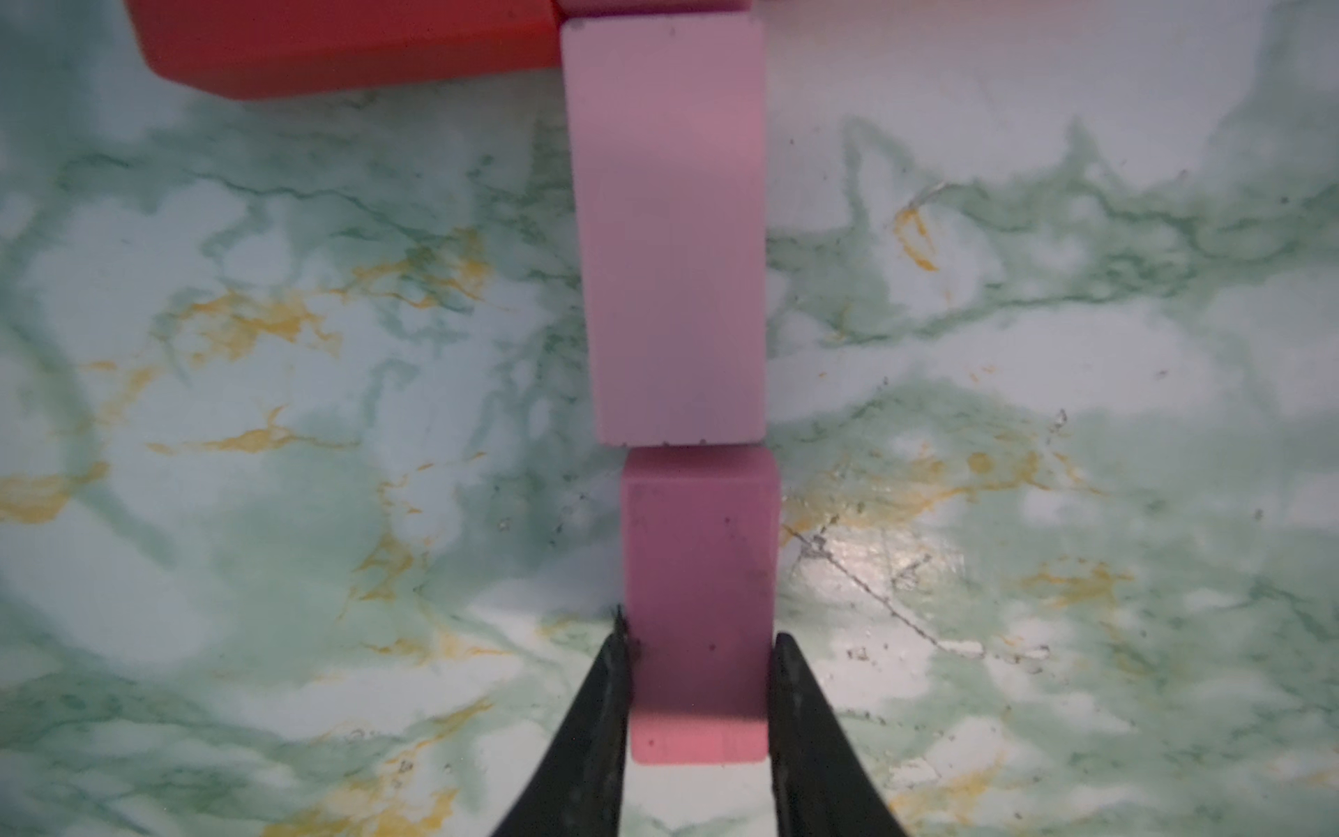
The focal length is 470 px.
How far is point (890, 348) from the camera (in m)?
0.091
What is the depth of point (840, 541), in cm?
10.1
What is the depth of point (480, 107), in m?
0.082
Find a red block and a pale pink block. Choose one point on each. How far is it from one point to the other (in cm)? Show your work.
Red block: pixel (234, 47), depth ≈ 6.8 cm
Pale pink block: pixel (699, 495), depth ≈ 8.1 cm
Offset in the image plane ≈ 9.3 cm
Depth offset = 8.1 - 6.8 = 1.3 cm
Distance = √(offset in the image plane² + depth offset²) = √(9.3² + 1.3²) = 9.4 cm
